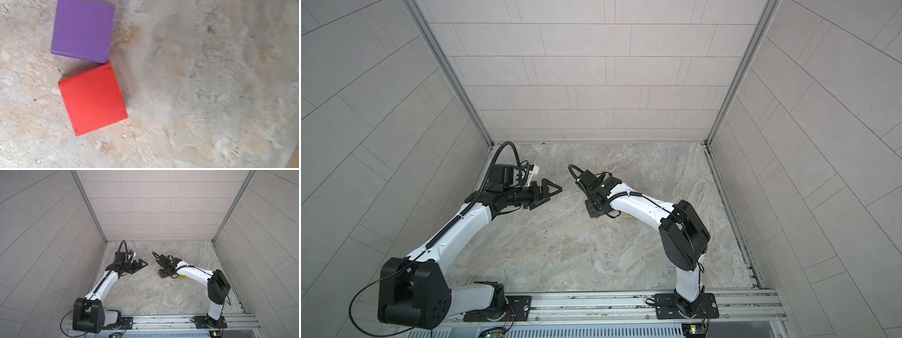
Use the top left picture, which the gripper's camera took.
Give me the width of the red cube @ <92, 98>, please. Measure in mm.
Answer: 30
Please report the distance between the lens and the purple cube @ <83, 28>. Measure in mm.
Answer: 160
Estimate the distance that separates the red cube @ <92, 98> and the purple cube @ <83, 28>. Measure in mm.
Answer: 35
